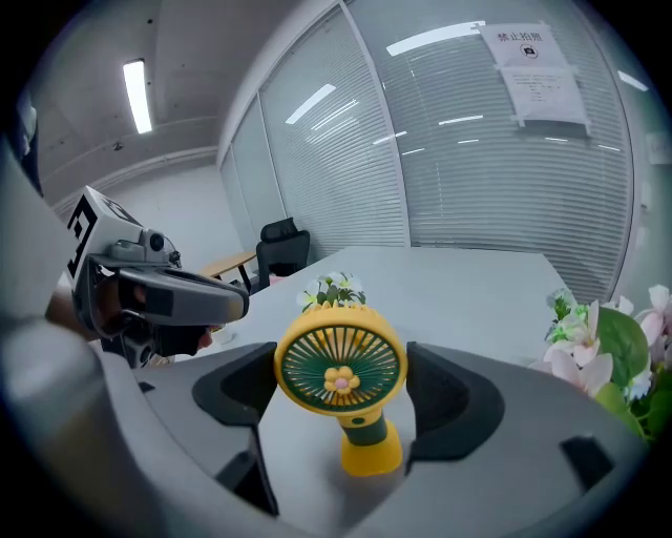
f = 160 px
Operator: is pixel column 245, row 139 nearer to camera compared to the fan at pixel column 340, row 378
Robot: nope
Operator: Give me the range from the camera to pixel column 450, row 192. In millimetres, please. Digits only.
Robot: 554
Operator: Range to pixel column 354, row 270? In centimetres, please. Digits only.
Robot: 63.6
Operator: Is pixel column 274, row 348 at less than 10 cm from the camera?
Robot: yep
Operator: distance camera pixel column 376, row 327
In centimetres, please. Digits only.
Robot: 7.1
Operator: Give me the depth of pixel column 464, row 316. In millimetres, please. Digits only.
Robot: 275
